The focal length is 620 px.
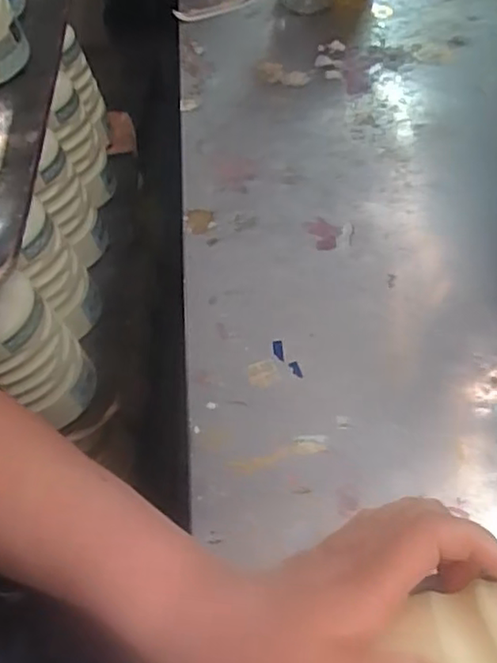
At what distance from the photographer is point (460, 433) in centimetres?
42.5

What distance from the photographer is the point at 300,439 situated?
43.0cm

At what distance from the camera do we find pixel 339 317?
49.0 centimetres

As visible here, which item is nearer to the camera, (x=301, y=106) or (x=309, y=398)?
(x=309, y=398)

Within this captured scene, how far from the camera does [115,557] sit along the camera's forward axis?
0.284 m

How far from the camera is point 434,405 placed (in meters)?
0.440

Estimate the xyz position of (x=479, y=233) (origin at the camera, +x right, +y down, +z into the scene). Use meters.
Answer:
(0.209, -0.088, 0.534)

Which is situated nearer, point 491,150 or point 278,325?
point 278,325

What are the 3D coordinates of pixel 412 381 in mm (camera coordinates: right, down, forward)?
(126, 38, 454)

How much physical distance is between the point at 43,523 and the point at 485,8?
2.462 ft

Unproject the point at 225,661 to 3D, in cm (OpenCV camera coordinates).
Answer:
(-0.8, 13.1, 24.5)

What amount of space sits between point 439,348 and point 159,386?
0.580m

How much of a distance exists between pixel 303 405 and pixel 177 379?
0.548 meters

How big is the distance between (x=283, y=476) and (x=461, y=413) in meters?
0.137

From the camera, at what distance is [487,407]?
16.91 inches

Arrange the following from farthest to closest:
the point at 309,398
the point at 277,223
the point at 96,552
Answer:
the point at 277,223, the point at 309,398, the point at 96,552

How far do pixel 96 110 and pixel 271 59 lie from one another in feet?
1.088

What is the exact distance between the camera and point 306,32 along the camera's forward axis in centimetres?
74.0

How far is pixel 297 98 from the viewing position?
2.161 ft

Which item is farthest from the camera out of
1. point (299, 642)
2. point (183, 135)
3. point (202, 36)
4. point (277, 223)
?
point (202, 36)

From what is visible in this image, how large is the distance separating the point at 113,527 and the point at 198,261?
0.279m

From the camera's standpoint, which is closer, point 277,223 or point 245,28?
point 277,223

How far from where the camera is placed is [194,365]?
0.477 m
